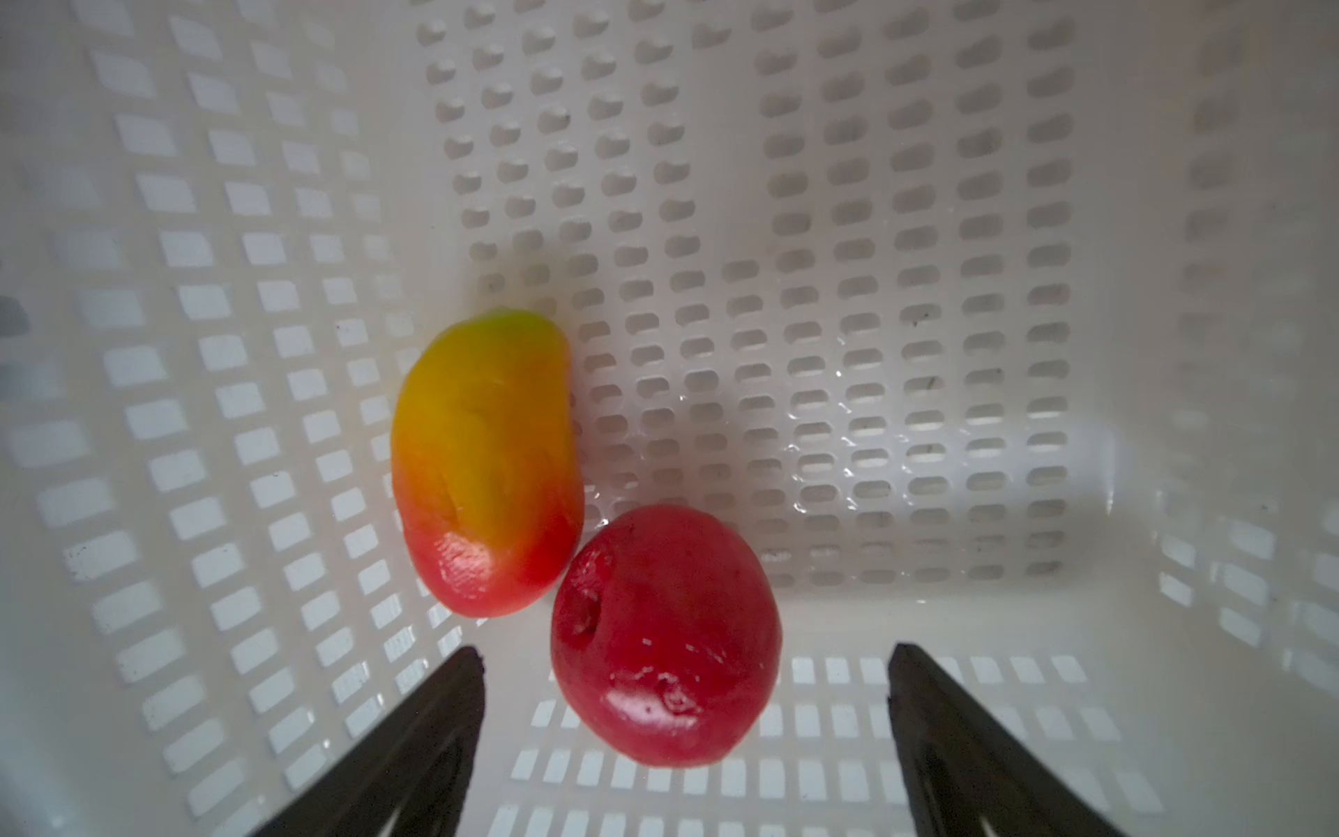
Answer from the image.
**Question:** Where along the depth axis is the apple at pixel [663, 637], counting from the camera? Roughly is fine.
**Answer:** 4 in

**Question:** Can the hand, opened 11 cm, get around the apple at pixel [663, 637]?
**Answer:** Yes

